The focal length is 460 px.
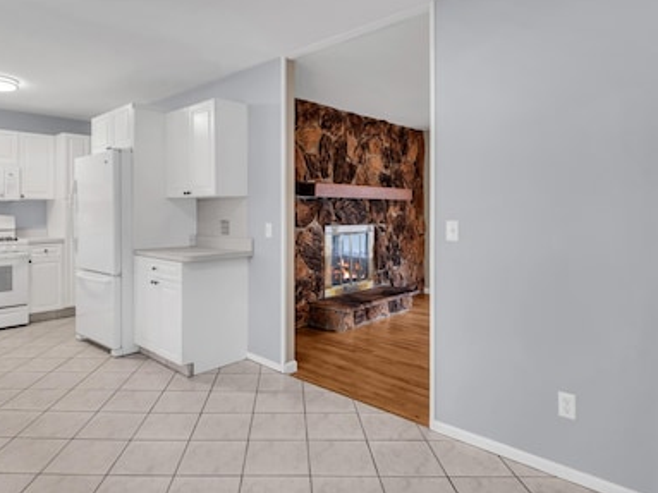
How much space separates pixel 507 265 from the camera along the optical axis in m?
2.41

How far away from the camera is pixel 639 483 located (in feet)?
6.96

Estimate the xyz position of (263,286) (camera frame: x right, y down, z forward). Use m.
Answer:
(-0.54, 0.30, 3.62)

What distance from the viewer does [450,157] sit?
2570 mm

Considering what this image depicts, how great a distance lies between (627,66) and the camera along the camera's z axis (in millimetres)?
2035

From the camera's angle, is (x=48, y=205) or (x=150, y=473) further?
(x=48, y=205)

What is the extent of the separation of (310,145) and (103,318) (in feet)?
8.87

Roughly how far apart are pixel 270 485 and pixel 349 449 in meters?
0.52

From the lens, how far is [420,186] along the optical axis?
23.2 ft

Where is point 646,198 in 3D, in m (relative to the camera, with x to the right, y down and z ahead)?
(1.29, -0.21, 2.03)

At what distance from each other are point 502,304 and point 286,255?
1600 mm

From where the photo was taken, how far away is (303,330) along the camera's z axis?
4845 mm

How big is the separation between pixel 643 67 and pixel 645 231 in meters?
0.68

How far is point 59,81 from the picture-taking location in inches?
148

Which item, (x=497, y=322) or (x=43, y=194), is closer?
(x=497, y=322)

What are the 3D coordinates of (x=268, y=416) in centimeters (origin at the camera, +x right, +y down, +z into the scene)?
(-38, 101, 278)

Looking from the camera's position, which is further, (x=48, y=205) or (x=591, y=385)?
(x=48, y=205)

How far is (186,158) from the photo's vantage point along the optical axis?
12.2ft

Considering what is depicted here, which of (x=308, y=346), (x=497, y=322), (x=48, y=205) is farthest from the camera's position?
(x=48, y=205)

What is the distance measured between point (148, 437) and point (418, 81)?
142 inches

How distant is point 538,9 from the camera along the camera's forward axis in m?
2.24

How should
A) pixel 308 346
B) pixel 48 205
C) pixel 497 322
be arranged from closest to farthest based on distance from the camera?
pixel 497 322
pixel 308 346
pixel 48 205

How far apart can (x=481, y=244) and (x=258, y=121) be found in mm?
2008
